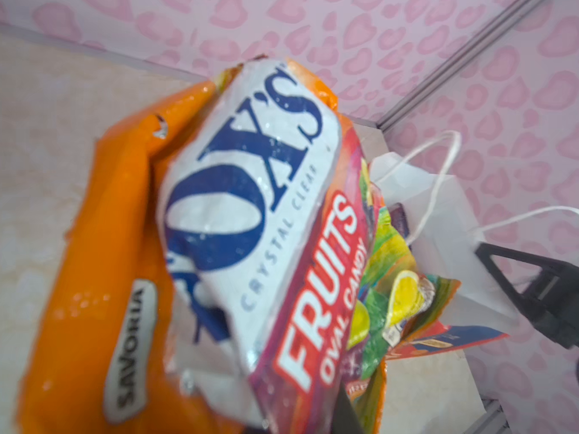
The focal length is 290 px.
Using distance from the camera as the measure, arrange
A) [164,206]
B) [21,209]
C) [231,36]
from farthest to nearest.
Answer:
[231,36] > [21,209] > [164,206]

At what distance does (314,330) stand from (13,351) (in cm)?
37.6

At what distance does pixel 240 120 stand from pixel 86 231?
44 millimetres

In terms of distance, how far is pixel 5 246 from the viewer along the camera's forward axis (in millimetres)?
319

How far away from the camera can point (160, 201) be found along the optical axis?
0.226ft

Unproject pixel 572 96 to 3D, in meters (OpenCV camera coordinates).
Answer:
(0.564, -0.223, 0.555)

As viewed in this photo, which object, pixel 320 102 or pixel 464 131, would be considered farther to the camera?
pixel 464 131

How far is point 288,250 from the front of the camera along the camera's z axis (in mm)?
70

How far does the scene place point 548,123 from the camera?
587 mm

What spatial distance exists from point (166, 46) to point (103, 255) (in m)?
0.558

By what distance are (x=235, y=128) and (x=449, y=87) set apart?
851mm

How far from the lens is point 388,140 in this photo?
0.901m

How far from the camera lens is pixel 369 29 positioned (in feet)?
1.892

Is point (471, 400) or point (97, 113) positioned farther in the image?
point (471, 400)

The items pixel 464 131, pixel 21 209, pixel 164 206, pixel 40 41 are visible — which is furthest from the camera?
pixel 464 131

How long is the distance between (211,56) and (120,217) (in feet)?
1.869

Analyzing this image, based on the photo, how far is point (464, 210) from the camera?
1.168 feet

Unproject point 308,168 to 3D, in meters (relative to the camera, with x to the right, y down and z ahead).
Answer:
(0.006, -0.014, 0.085)

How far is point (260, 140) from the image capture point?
0.077m

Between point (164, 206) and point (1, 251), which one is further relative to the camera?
point (1, 251)

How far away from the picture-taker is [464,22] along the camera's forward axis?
61.6 cm

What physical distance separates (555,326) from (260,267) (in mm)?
342

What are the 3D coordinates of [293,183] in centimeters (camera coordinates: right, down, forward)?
(0.1, -0.9, 7.9)
